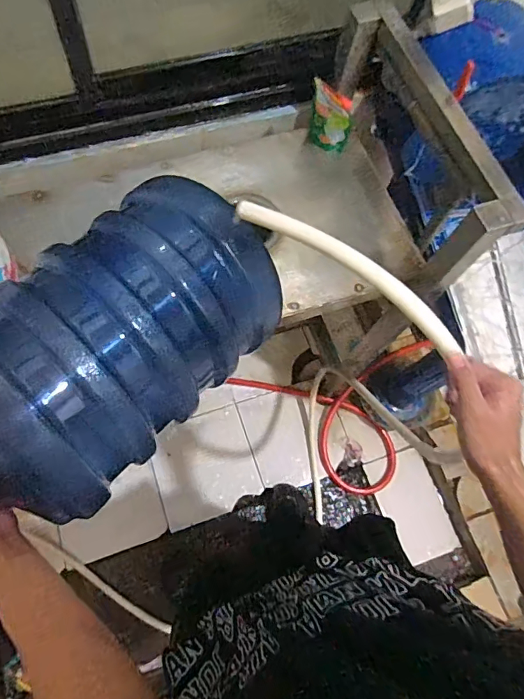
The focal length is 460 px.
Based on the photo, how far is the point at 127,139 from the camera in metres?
0.882

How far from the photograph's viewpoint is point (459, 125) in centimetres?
67.6

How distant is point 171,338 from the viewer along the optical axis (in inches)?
18.62

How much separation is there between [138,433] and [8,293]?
19.6 cm

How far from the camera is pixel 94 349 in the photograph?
17.08 inches

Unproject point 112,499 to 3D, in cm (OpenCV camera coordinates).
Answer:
(-42.3, 41.9, 127.8)

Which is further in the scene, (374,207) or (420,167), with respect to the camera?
(374,207)

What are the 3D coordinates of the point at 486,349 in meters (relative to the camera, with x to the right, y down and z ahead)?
(0.433, -0.002, 0.943)

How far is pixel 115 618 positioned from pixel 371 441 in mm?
877

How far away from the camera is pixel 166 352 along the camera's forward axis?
1.544ft

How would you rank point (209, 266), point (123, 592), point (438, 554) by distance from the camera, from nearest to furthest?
point (209, 266) → point (123, 592) → point (438, 554)

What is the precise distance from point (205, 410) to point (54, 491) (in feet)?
3.214

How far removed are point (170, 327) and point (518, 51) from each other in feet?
2.640

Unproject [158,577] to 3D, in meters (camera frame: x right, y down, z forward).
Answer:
(-0.293, 0.631, 1.288)

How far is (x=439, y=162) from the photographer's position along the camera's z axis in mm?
736

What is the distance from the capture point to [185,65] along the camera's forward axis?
2.803 ft

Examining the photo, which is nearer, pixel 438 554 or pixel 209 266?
pixel 209 266

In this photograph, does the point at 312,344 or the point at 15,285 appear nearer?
the point at 15,285

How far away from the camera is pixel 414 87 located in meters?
0.718

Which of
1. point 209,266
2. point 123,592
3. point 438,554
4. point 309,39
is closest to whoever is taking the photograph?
point 209,266

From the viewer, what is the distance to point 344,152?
2.883 feet

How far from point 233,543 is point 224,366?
96.3 cm

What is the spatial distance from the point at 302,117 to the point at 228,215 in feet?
1.912
